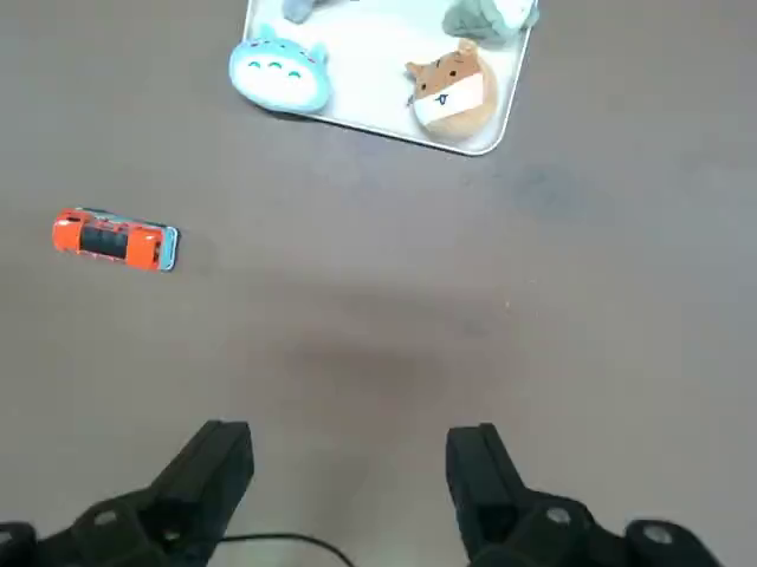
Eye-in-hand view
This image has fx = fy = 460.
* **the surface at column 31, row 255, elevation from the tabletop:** 0 cm
